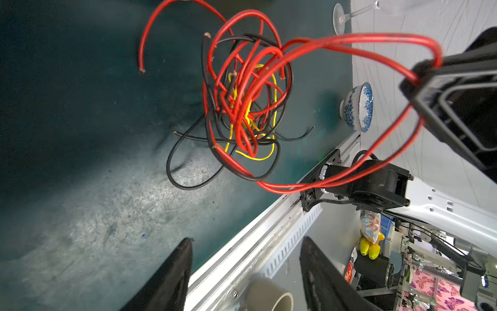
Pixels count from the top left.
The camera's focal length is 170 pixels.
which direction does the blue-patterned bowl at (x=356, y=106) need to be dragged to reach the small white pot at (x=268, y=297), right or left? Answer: Left
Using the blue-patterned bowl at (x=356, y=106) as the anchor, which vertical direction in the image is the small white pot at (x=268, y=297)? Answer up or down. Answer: Down
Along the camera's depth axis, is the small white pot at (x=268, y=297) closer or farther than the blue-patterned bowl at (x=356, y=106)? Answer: Closer
